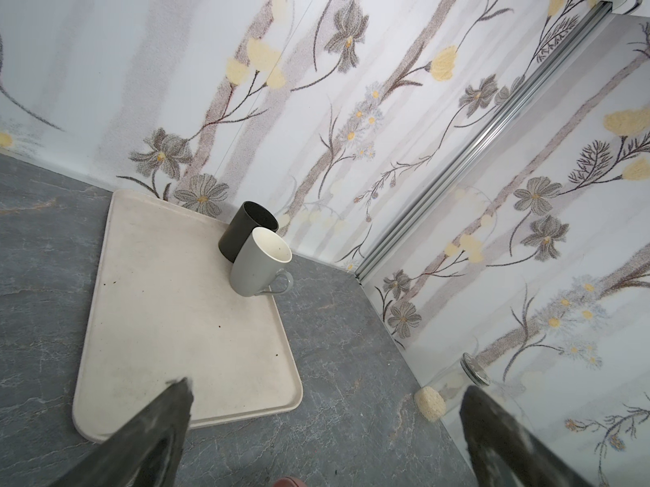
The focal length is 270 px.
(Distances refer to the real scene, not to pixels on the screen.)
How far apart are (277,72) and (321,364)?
1.694 ft

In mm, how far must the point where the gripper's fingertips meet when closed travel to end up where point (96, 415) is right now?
276

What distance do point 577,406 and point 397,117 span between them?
0.710m

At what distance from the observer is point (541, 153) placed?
28.25 inches

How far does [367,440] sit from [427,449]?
0.569ft

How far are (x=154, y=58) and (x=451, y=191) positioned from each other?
2.638ft

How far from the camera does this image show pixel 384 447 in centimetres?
46.3

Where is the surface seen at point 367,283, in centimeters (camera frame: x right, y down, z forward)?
(15.3, 13.6, 98.6)

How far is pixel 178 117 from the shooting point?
0.483 meters

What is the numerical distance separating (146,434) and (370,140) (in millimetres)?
704

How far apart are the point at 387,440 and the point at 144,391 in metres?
0.397

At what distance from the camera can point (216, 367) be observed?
0.359m

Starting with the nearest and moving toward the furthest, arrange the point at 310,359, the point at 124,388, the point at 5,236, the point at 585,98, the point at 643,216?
1. the point at 124,388
2. the point at 5,236
3. the point at 310,359
4. the point at 643,216
5. the point at 585,98

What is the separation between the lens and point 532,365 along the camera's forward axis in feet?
2.061

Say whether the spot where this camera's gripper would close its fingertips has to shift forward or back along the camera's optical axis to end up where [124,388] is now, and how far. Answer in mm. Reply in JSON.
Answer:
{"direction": "forward", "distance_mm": 183}

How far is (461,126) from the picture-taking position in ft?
2.567

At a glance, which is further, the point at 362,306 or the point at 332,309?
the point at 362,306

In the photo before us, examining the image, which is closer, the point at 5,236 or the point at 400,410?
the point at 5,236

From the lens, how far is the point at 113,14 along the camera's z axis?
37.5cm

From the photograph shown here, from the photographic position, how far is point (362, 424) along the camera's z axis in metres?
0.466

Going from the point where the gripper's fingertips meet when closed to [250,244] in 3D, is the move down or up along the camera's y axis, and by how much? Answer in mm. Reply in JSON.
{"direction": "up", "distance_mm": 49}

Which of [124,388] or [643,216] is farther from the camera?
[643,216]

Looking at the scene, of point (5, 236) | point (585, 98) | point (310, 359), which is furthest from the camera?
point (585, 98)

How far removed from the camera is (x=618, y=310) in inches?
21.94

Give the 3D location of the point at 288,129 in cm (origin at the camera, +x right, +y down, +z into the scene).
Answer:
(-7.9, -23.0, 58.4)

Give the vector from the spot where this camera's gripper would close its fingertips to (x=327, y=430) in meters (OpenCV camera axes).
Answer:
(0.004, 0.211, 0.314)

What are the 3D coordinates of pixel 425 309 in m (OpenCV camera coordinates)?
(0.304, 0.186, 0.821)
